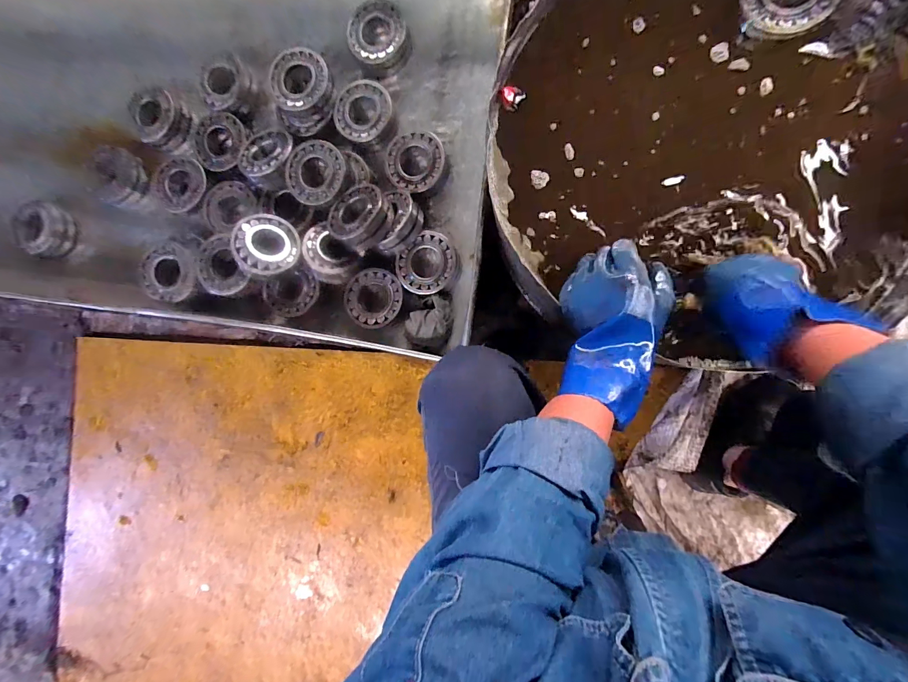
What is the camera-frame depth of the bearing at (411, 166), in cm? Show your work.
Edge pixels: (384, 164), (445, 164)
Actual span parallel to the image plane ≈ 11.5 cm
Apparent span = 445 − 384 = 61 px
Focal length ≈ 390 px
Depth = focal length × actual span ÷ apparent span = 390 × 11.5 ÷ 61 = 73.5 cm
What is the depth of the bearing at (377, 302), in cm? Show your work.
Edge pixels: (373, 267), (373, 329)
Actual span parallel to the image plane ≈ 11.5 cm
Apparent span = 329 − 267 = 62 px
Depth = focal length × actual span ÷ apparent span = 390 × 11.5 ÷ 62 = 72.3 cm
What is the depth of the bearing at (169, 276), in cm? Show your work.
Edge pixels: (170, 240), (170, 304)
Actual span parallel to the image plane ≈ 13.2 cm
Apparent span = 304 − 240 = 64 px
Depth = focal length × actual span ÷ apparent span = 390 × 13.2 ÷ 64 = 80.4 cm
